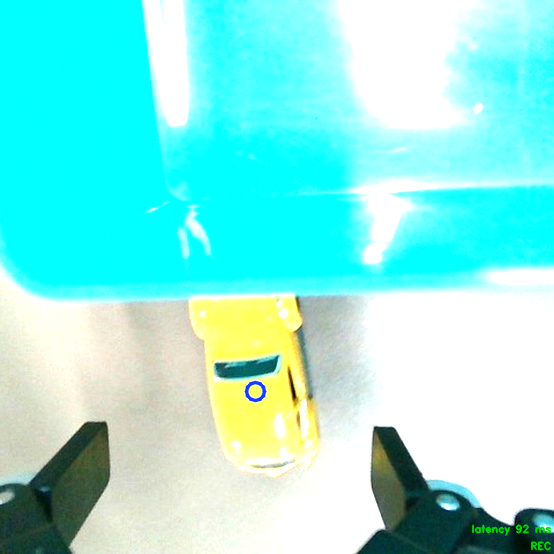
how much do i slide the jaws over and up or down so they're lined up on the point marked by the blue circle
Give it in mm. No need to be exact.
5 right / 14 up

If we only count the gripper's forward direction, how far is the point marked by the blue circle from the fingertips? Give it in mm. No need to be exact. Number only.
26

